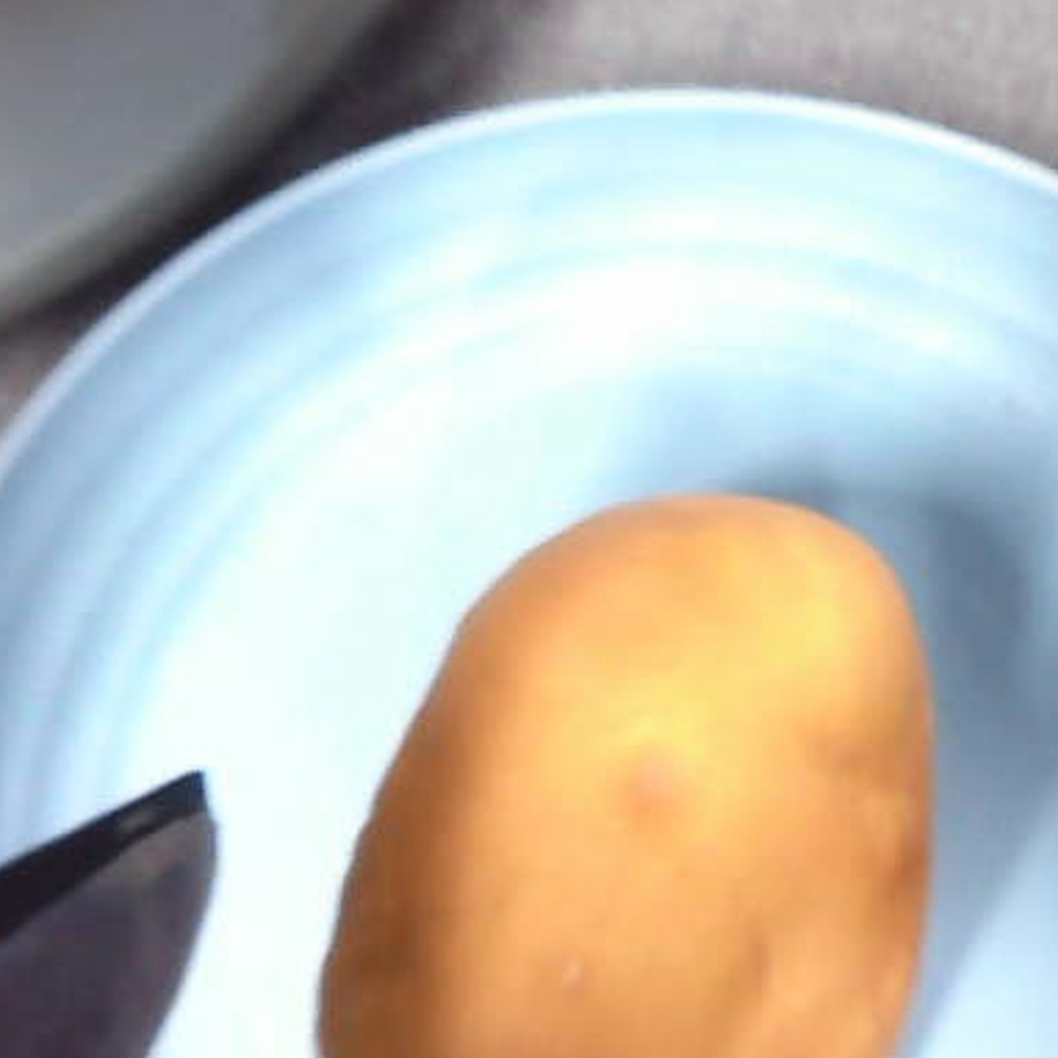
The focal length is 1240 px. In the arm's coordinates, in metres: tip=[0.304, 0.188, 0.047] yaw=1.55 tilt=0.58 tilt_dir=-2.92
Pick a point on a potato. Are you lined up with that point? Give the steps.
Potato: pixel (643, 848)
Going straight down, the gripper lands at: (649, 805)
Error right in the picture ≈ 0.003 m
Error up in the picture ≈ -0.004 m
Picture right, in the arm's axes = (cos(yaw), sin(yaw)) = (cos(1.55), sin(1.55)) = (0.021, 1.000)
Picture up, in the arm's axes = (-sin(yaw), cos(yaw)) = (-1.000, 0.021)
Move = error right * picture right + error up * picture up = 0.003 * (0.021, 1.000) + (-0.004) * (-1.000, 0.021) = (0.004, 0.003) m
New position = tip + move = (0.304, 0.188) + (0.004, 0.003) = (0.308, 0.191) m
Length of the move = sqrt(0.004^2 + 0.003^2) = 0.005 m
Lined up (within 0.02 m)? 0.005 < 0.02, so yes
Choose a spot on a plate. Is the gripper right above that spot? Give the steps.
Plate: pixel (577, 292)
Going straight down, the gripper lands at: (649, 805)
Error right in the picture ≈ -0.014 m
Error up in the picture ≈ 0.069 m
Picture right, in the arm's axes = (cos(yaw), sin(yaw)) = (cos(1.55), sin(1.55)) = (0.021, 1.000)
Picture up, in the arm's axes = (-sin(yaw), cos(yaw)) = (-1.000, 0.021)
Move = error right * picture right + error up * picture up = -0.014 * (0.021, 1.000) + 0.069 * (-1.000, 0.021) = (-0.069, -0.013) m
New position = tip + move = (0.304, 0.188) + (-0.069, -0.013) = (0.235, 0.175) m
Length of the move = sqrt((-0.069)^2 + (-0.013)^2) = 0.070 m
Lined up (within 0.02 m)? 0.070 >= 0.02, so no
